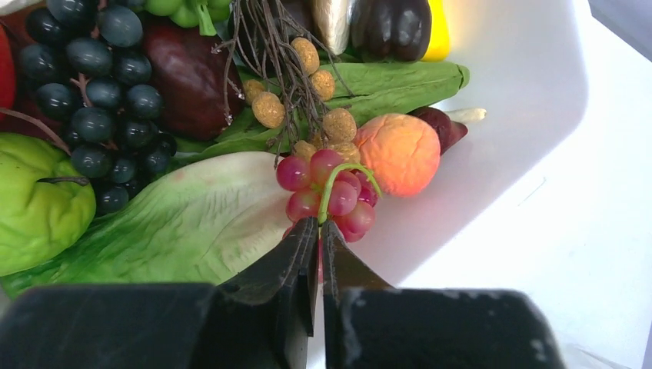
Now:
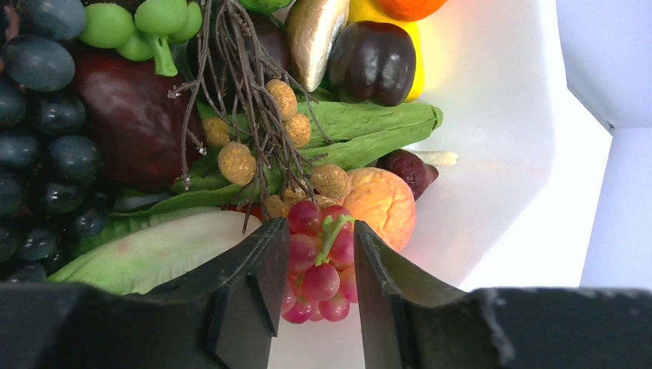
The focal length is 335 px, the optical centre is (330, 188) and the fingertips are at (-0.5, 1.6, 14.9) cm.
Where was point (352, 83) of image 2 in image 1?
[371, 42]
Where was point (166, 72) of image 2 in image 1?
[207, 32]
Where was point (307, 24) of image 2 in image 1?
out of view
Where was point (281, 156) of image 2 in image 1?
[307, 105]
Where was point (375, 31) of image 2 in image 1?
out of view
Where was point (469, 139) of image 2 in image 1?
[498, 96]
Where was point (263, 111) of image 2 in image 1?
[288, 64]
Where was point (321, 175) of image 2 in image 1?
[331, 115]
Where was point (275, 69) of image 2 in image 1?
[297, 28]
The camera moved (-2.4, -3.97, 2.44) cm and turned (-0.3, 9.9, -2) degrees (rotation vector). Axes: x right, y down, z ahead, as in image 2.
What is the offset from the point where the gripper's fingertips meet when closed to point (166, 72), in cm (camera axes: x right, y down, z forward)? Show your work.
Same point in image 1: (207, 32)
Lens distortion: small
With the camera's turn undone = (207, 32) rotated by (0.3, -9.9, 2) degrees = (142, 11)
Shift in y = 11 - 72 = -61 px
Pixels from centre = 11 - 188 = -177 px
Depth = (focal length * move down - pixels from centre * move ahead) / shift = (335 * (-3.97) - (-177) * 2.44) / (-61) = (-1329.95 - (-431.88)) / (-61) = -898.07 / (-61) = 14.7 cm
Right of the camera = (x - centre x) * depth / focal length = (166 - 330) * 14.7 / 335 = -7.2 cm
Down from the camera = (y - centre y) * depth / focal length = (72 - 188) * 14.7 / 335 = -5.1 cm
Offset = (right, down, depth) - fingertips = (-7.2, -5.1, 14.7) - (-0.5, 1.6, 14.9) = (-6.7, -6.7, -0.2) cm
Between the fingers? no
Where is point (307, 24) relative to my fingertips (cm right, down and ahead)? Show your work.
Same point in image 1: out of view, so can't triangulate
Depth by eye: about 19.6 cm
Right of the camera = (x - centre x) * depth / focal length = (307 - 330) * 19.6 / 335 = -1.3 cm
Down from the camera = (y - centre y) * depth / focal length = (24 - 188) * 19.6 / 335 = -9.6 cm
Offset = (right, down, depth) - fingertips = (-1.3, -9.6, 19.6) - (-0.5, 1.6, 14.9) = (-0.8, -11.2, 4.7) cm
Between the fingers? no
